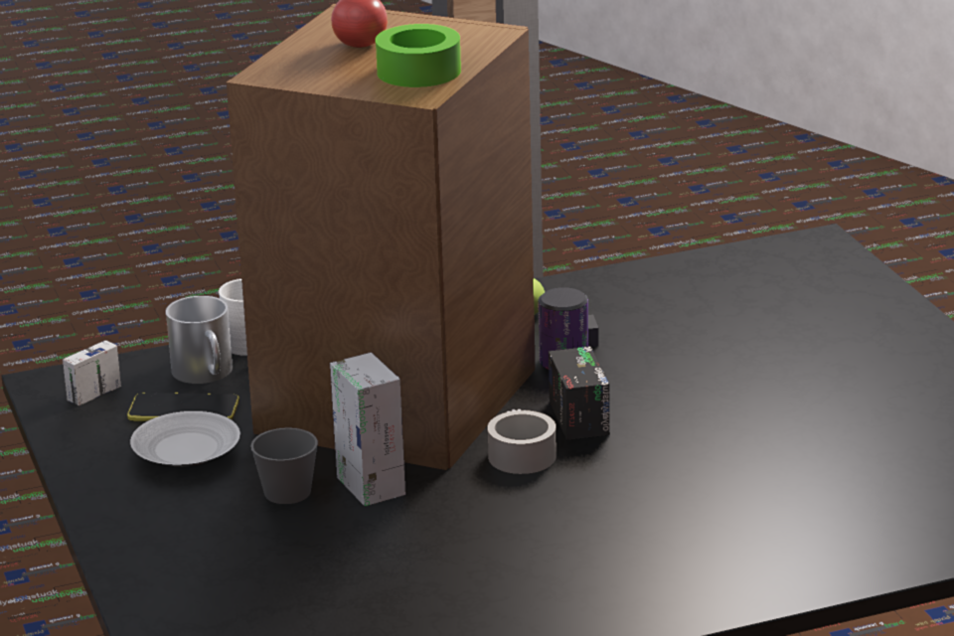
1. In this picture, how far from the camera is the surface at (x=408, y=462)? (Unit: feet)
11.8ft.
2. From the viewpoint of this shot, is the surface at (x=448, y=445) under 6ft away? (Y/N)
N.
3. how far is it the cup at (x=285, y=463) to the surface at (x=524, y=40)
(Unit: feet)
2.2ft.
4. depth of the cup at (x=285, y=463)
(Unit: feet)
11.3ft.
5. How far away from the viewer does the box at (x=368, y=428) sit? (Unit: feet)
11.3ft.
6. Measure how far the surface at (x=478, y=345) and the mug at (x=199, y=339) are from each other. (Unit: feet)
1.5ft.
